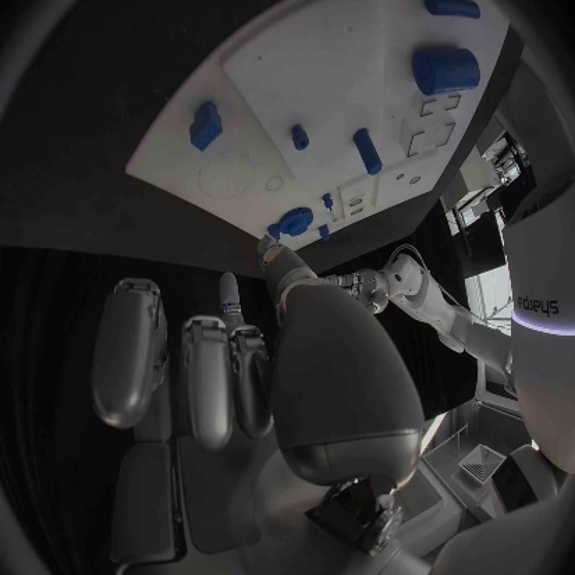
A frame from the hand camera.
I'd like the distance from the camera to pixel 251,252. 0.402 m
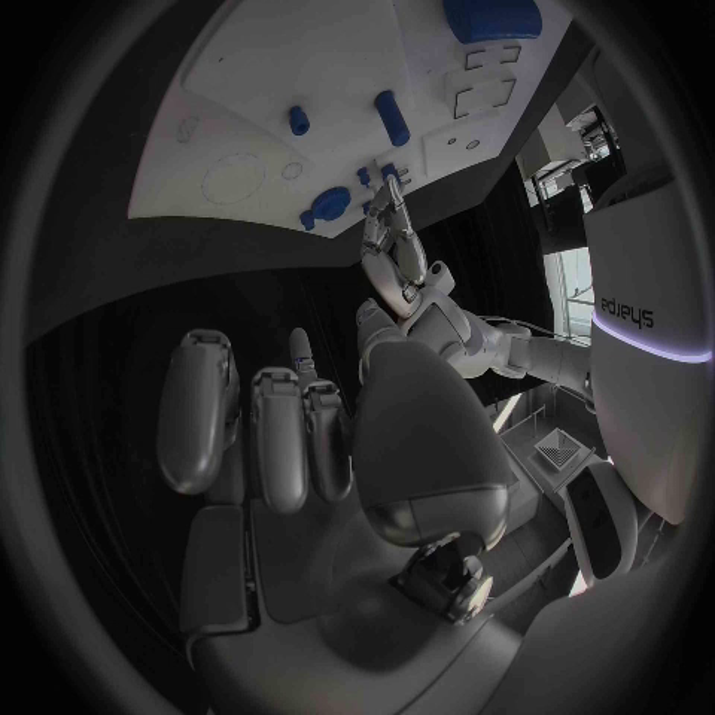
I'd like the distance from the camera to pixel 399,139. 0.114 m
